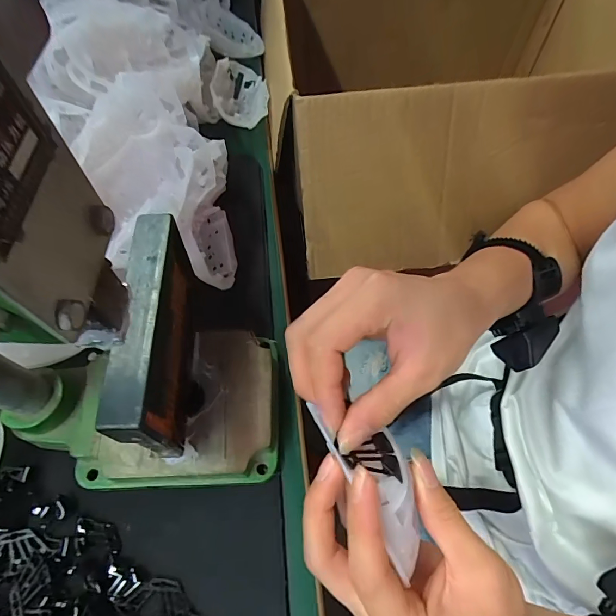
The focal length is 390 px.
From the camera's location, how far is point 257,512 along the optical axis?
289mm

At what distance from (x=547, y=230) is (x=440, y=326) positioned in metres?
0.216

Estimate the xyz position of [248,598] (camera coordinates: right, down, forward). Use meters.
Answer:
(-0.040, 0.197, 0.267)

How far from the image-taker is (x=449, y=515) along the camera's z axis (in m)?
0.204

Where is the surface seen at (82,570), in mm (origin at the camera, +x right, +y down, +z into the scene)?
(-150, 174, 261)

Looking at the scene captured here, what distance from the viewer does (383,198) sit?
0.449m

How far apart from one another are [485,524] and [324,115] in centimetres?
42.7

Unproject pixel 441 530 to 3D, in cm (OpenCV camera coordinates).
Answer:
(6.8, 11.4, 20.1)

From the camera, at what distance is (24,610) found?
0.245 metres

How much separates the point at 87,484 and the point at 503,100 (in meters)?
0.502

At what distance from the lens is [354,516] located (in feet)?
0.577

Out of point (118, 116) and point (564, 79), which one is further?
point (564, 79)

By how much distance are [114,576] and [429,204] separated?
44.5 cm

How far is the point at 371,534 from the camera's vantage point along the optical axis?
6.80 inches

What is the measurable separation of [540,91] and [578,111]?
1.90 inches

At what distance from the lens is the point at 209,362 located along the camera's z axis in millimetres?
309

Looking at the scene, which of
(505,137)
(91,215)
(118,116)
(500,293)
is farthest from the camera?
(505,137)

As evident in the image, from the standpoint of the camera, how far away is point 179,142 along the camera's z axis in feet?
0.971

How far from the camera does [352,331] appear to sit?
0.195 m

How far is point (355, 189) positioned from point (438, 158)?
9.5 centimetres

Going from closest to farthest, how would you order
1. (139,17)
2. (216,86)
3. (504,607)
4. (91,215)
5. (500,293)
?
(91,215)
(504,607)
(500,293)
(139,17)
(216,86)

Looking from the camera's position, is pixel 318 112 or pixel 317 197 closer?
pixel 318 112

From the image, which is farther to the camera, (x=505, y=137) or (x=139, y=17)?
(x=505, y=137)
